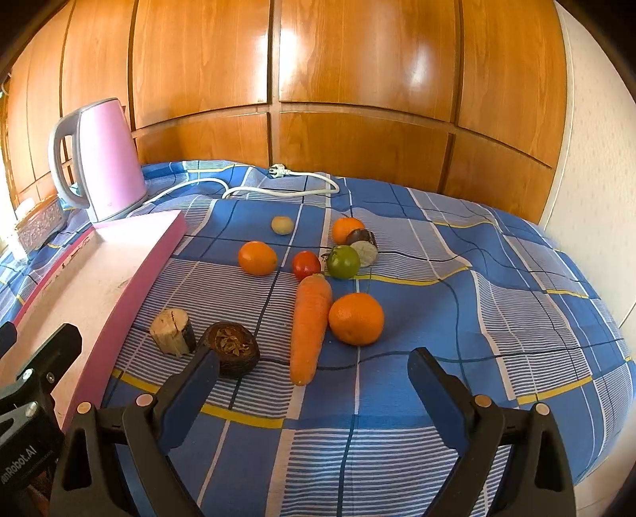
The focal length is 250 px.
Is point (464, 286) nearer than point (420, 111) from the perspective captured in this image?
Yes

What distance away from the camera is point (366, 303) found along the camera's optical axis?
0.558 feet

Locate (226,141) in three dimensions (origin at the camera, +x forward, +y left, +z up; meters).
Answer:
(0.458, 0.190, 0.302)

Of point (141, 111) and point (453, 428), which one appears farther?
point (141, 111)

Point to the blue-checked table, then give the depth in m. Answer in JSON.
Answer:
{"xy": [497, 318], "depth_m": 0.199}

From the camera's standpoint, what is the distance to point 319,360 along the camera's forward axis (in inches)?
6.57

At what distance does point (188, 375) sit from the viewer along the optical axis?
0.251 ft

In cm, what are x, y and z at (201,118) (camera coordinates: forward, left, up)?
(42.0, 24.9, 35.6)

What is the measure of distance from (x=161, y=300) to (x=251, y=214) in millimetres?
182

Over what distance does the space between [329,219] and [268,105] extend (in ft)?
1.014

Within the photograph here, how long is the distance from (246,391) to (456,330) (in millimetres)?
174

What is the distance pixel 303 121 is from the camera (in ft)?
1.402

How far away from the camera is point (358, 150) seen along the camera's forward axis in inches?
18.07

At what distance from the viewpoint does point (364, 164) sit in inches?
18.82

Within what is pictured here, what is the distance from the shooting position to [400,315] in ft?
0.670

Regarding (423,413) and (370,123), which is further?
(370,123)

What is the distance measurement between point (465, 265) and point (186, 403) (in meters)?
0.283

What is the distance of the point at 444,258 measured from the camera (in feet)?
0.928
